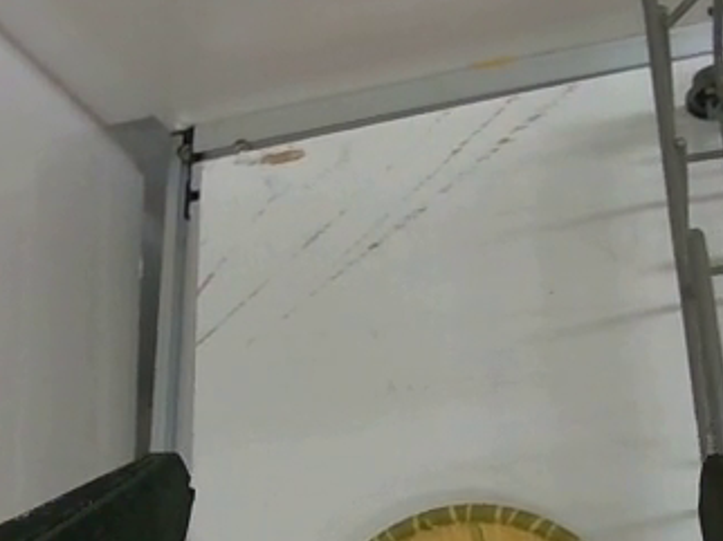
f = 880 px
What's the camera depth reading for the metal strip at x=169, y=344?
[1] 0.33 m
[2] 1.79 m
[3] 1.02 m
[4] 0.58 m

[4]

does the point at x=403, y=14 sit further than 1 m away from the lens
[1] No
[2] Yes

[1]

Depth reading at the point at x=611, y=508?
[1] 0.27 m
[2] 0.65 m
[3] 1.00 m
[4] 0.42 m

[4]

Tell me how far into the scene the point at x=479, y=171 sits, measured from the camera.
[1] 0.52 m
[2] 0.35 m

[1]

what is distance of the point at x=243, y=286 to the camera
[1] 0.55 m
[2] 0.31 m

[1]

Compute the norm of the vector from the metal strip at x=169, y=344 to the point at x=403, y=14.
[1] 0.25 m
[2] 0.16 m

[1]

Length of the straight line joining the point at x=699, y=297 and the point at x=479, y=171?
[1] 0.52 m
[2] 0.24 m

[2]

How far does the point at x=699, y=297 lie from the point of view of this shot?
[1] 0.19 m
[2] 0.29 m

[2]

